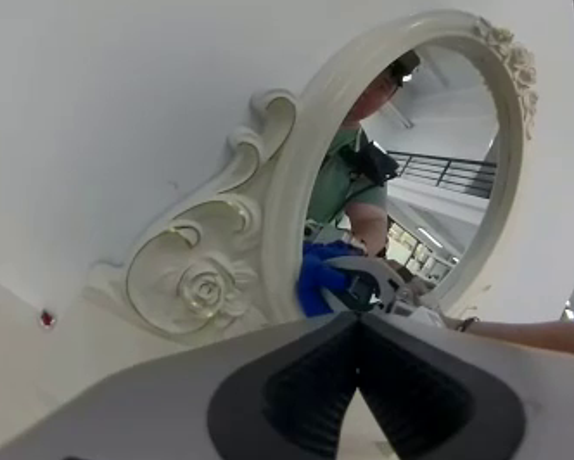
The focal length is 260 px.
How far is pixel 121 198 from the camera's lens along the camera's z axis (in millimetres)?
294

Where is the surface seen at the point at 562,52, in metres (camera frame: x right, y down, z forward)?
(0.871, -0.559, 0.415)

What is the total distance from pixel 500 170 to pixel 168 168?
2.153 feet

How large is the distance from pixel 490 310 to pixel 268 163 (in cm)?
68.8

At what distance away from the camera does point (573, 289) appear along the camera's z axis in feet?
3.568

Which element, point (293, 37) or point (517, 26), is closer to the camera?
point (293, 37)

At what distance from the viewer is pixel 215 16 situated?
0.807 feet

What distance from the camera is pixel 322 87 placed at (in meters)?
0.274

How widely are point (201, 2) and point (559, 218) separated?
119.2 cm

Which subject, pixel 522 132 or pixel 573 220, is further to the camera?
pixel 573 220

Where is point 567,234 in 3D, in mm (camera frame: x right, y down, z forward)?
(1184, 77, 726)

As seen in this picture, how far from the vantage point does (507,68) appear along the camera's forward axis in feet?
1.049

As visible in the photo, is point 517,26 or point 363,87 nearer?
point 363,87

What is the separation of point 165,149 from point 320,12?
25.7cm

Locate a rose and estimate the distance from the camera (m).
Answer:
(201, 289), 0.303 m

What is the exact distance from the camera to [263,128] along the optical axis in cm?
29.1

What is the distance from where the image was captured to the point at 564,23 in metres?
0.383

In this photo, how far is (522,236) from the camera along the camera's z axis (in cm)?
53.6
